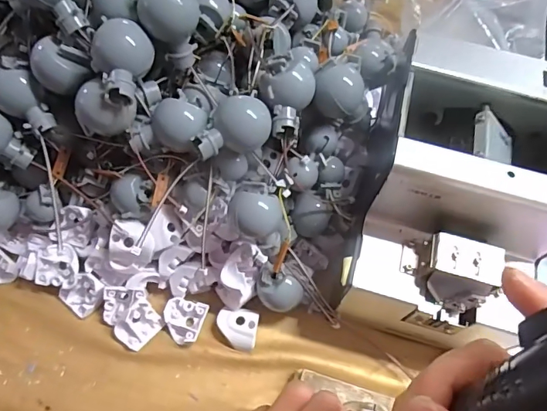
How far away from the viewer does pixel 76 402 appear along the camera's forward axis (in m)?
0.32

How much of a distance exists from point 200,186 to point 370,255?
0.13 m

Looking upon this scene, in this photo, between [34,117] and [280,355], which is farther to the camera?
[280,355]

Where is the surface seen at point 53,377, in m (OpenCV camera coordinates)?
(-0.161, 0.126, 0.324)

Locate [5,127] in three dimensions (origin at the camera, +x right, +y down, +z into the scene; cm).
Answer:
(-18.7, -5.5, 30.9)

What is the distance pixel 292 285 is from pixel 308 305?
0.02m

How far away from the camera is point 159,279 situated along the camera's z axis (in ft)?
1.12

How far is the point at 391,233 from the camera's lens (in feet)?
1.03

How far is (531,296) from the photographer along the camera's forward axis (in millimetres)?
154

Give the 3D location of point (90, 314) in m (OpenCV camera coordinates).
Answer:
(-0.142, 0.084, 0.343)

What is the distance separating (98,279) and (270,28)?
23.3cm

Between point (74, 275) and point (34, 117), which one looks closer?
point (34, 117)

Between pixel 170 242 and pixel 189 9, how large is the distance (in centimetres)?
16.4

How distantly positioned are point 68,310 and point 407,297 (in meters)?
0.26

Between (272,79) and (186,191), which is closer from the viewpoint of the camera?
(272,79)

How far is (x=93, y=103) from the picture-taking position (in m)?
0.28

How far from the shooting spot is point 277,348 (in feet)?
1.13

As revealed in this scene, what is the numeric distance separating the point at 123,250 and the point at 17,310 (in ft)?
0.35

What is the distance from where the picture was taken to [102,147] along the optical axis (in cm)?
32.6

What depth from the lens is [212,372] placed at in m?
0.33

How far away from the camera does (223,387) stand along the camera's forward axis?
1.078 ft
